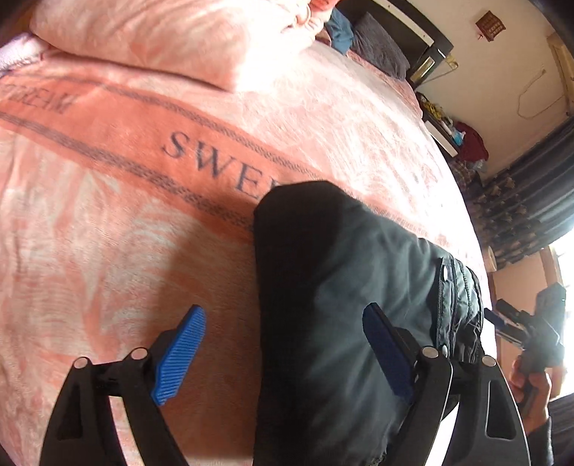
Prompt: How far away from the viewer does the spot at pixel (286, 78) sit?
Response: 396 mm.

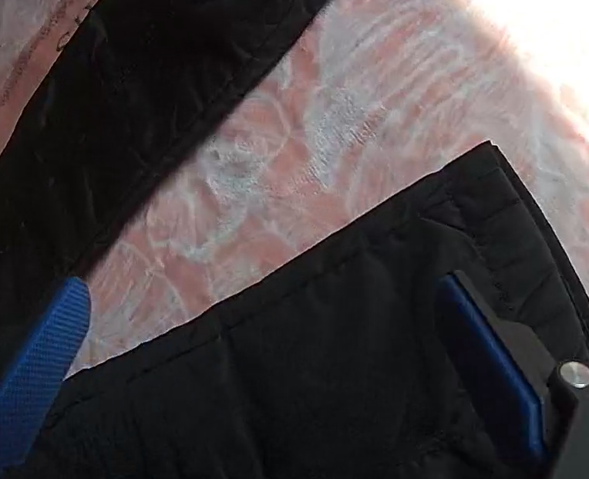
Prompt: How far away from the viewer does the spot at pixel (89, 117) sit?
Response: 320 mm.

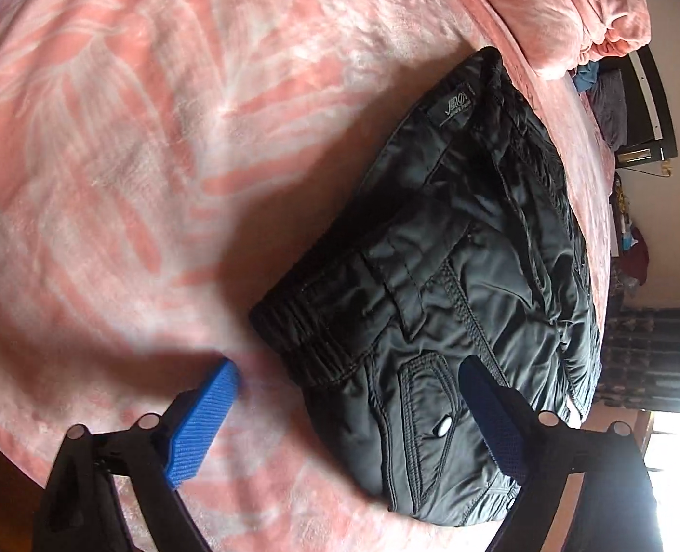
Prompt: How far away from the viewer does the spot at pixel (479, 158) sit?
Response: 172 mm.

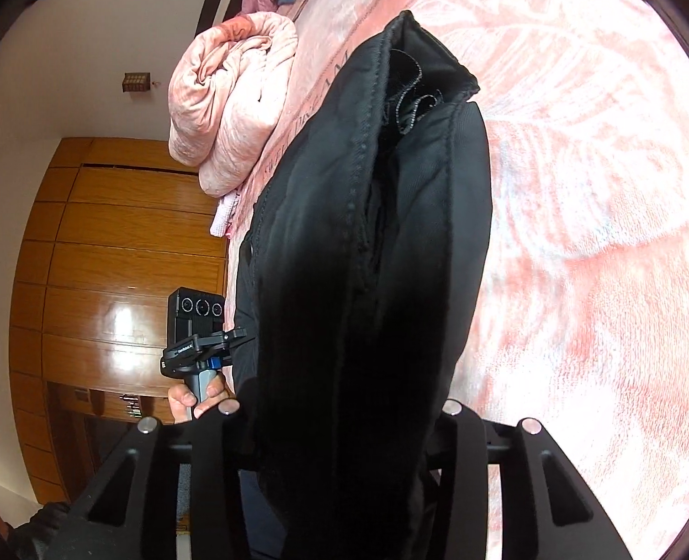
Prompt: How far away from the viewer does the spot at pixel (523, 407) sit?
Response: 98 mm.

